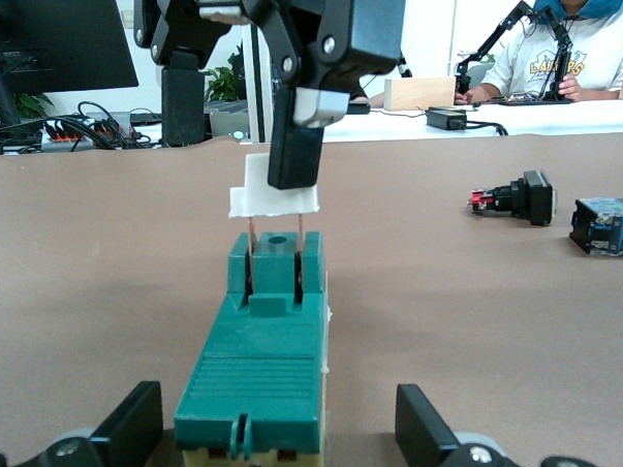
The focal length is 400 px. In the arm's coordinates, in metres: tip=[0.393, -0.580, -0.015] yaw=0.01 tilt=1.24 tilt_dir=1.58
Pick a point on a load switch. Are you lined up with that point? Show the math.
Load switch: at (266, 383)
Where the gripper would land if it went straight down: (279, 403)
Error right in the image: about 0.000 m
Error up in the image: about -0.027 m, after correcting for the viewing angle (in raw pixels, the point is above the landing spot)
Image right, in the arm's axes = (cos(yaw), sin(yaw)) = (cos(0.01), sin(0.01)) = (1.000, 0.010)
Image up, in the arm's axes = (-sin(yaw), cos(yaw)) = (-0.010, 1.000)
Move = error right * image right + error up * image up = 0.000 * (1.000, 0.010) + (-0.027) * (-0.010, 1.000) = (0.000, -0.027) m
New position = tip + move = (0.393, -0.580) + (0.000, -0.027) = (0.393, -0.607) m
Distance to move = sqrt(0.000^2 + (-0.027)^2) = 0.027 m
Lined up (within 0.02 m)? 0.027 >= 0.02, so no
